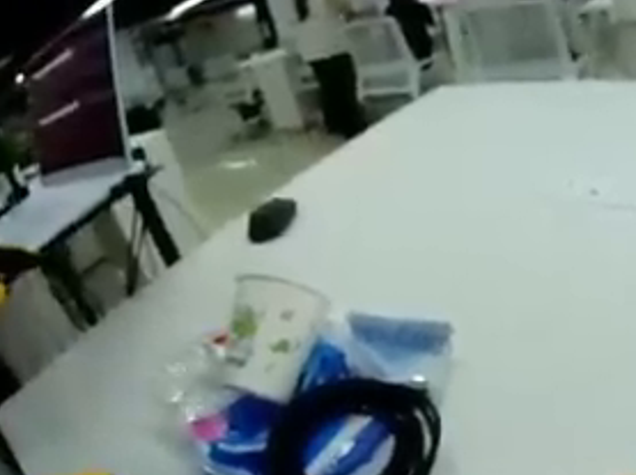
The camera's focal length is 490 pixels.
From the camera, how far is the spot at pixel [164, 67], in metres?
4.86 m.
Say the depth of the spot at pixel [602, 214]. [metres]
0.47 m.
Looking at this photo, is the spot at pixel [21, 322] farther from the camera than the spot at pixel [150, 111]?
No.
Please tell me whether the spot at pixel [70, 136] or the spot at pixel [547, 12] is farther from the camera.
The spot at pixel [547, 12].
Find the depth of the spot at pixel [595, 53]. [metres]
2.38 m.
